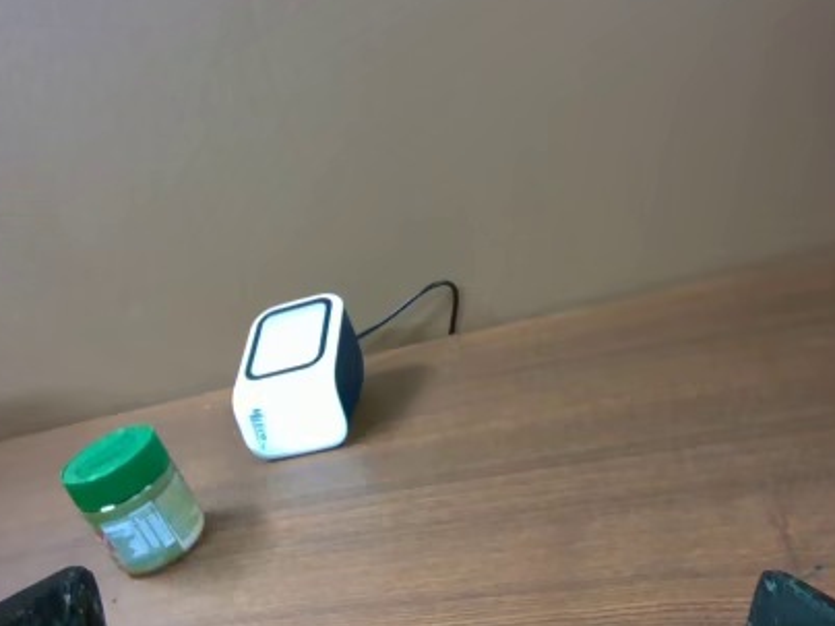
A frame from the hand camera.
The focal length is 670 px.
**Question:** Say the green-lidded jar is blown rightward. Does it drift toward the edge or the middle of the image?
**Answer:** The middle

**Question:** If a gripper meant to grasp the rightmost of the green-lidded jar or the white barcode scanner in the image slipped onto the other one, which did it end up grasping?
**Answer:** The green-lidded jar

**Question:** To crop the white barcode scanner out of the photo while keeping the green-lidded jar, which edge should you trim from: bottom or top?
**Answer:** Top

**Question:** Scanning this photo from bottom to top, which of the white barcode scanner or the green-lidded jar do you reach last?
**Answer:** The white barcode scanner

